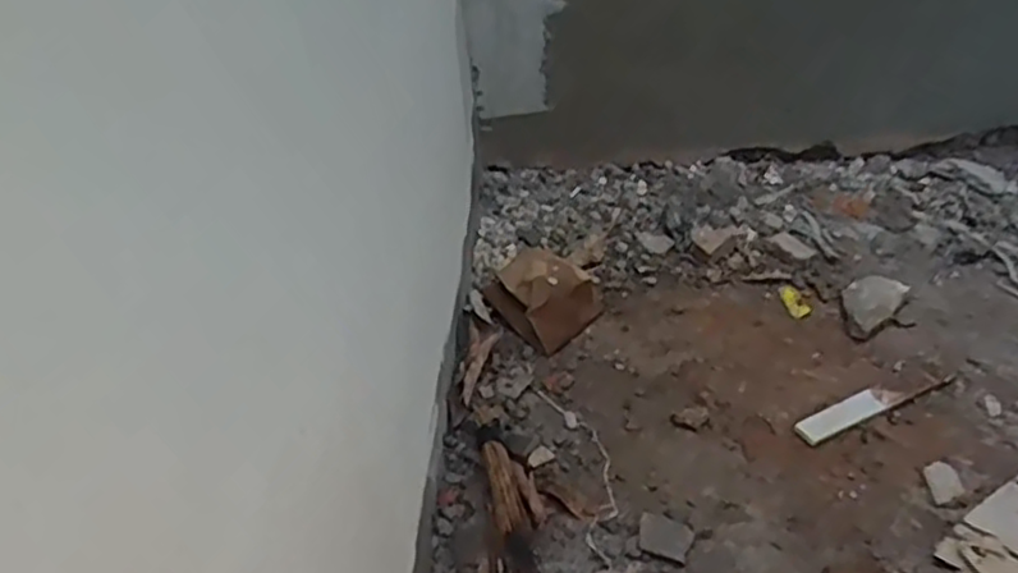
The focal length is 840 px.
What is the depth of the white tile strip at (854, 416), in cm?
109.6
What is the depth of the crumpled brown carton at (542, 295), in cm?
127.3
